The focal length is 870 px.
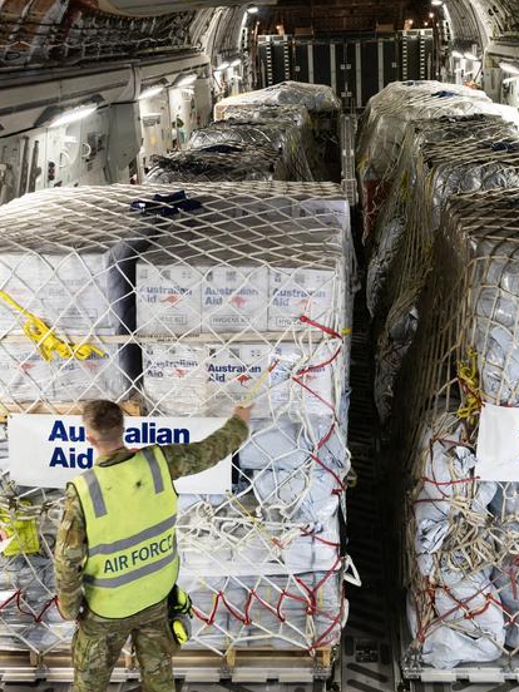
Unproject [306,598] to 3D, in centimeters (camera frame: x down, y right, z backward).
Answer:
(128, 24, -446)

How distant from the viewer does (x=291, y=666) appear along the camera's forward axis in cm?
461

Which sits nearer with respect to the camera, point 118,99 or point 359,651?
point 359,651

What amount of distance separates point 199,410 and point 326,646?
4.62 feet

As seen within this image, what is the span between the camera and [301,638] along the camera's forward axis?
15.0ft

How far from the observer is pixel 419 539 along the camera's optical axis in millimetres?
4505

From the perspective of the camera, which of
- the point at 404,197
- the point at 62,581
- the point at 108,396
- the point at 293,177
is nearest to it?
the point at 62,581

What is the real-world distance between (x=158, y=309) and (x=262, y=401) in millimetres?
668

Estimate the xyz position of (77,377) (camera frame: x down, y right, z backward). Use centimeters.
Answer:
(16, -90, -427)

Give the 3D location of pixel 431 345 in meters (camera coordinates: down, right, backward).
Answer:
(-0.01, 1.04, -5.27)

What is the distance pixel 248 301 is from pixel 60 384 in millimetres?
1026

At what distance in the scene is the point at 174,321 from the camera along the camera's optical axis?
4162 mm

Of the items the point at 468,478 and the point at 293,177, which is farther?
the point at 293,177

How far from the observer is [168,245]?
446cm

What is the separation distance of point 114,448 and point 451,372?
6.51 feet

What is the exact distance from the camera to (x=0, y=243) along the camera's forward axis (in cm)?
433

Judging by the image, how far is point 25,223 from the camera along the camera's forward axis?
4854mm

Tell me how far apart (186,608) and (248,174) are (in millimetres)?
4865

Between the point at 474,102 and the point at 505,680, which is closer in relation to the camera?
the point at 505,680

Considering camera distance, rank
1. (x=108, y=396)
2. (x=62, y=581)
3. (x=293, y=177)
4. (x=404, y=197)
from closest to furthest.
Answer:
1. (x=62, y=581)
2. (x=108, y=396)
3. (x=404, y=197)
4. (x=293, y=177)

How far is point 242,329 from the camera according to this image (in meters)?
4.13

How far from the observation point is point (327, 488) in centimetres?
437

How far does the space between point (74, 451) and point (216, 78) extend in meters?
18.4
